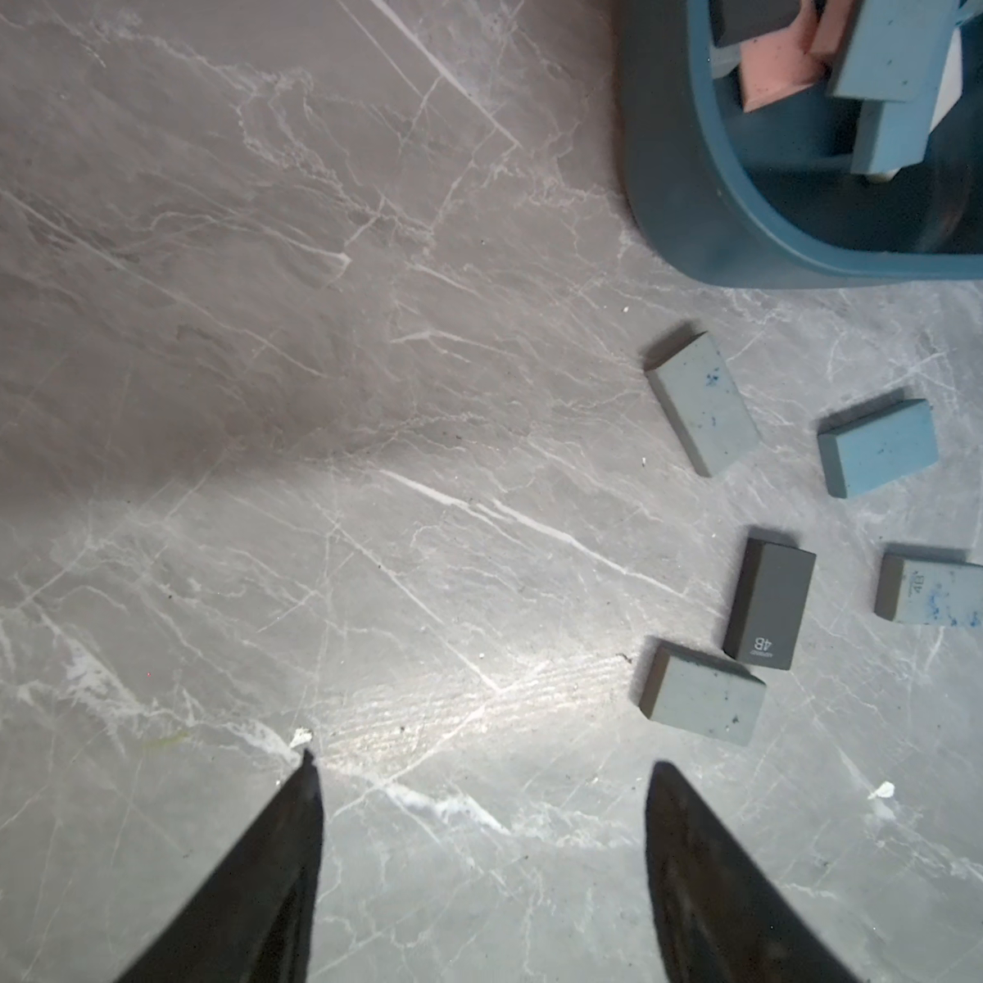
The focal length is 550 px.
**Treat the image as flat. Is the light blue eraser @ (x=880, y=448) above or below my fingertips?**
above

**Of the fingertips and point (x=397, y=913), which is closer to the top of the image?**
the fingertips

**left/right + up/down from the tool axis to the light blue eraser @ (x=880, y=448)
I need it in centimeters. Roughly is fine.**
right: 15; up: 0

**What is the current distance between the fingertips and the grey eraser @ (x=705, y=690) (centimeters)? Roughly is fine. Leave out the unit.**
14

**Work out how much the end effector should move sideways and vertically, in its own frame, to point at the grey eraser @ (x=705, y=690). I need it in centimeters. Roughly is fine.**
right: 8; down: 7

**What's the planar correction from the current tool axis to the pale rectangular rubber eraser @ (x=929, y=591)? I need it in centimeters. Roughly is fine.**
right: 18; down: 5

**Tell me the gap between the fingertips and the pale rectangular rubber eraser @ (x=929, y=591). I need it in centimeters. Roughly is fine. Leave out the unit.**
22

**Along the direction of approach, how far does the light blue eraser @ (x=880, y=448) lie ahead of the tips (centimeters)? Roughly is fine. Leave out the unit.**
14

